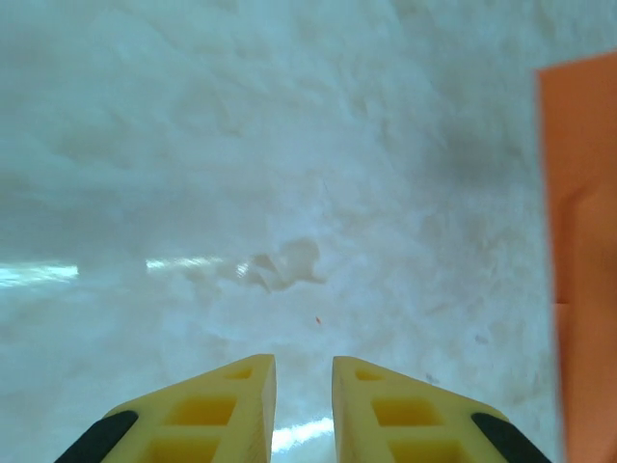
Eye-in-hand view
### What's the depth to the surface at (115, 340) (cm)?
17.0 cm

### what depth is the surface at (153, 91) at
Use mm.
182 mm

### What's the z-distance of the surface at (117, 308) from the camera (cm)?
17.1 cm

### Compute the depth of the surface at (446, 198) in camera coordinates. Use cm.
26.7 cm

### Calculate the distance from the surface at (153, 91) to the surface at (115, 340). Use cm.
11.9 cm

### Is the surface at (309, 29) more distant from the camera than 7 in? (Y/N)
Y

